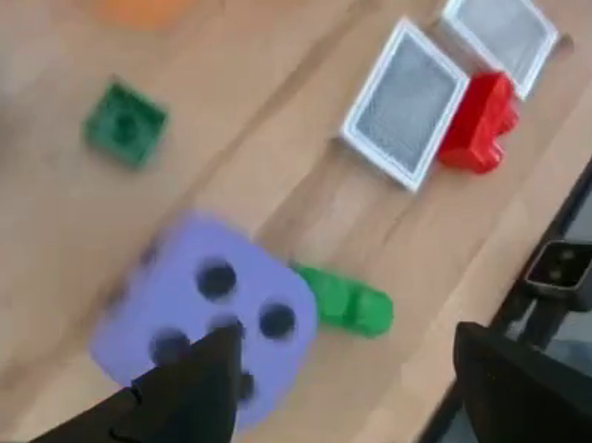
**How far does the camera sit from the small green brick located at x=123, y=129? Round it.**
roughly 23 centimeters

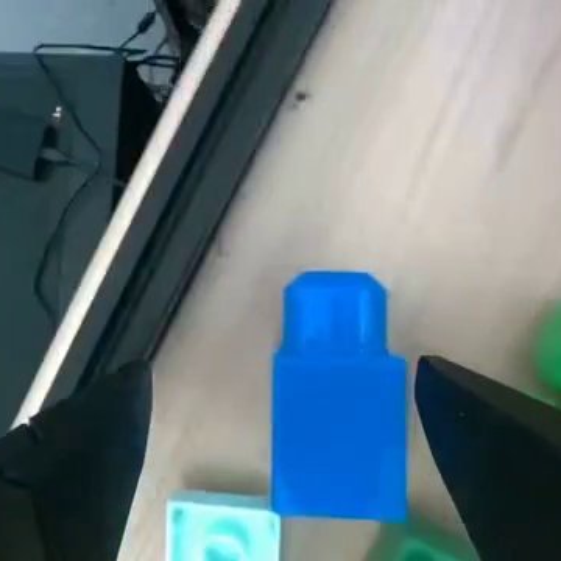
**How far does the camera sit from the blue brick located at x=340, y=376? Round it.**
roughly 11 centimeters

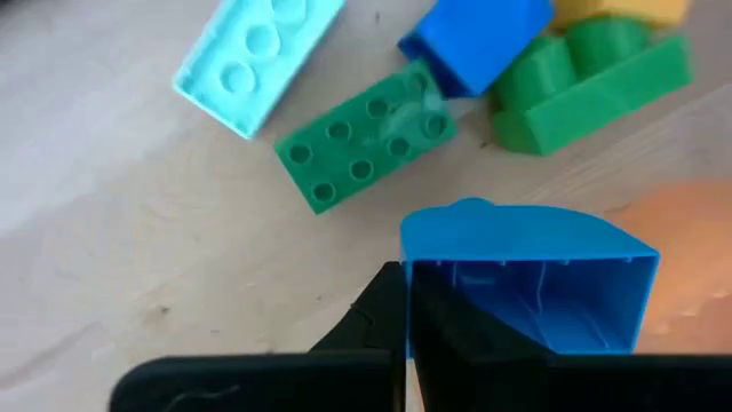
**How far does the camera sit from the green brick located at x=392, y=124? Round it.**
roughly 14 centimeters

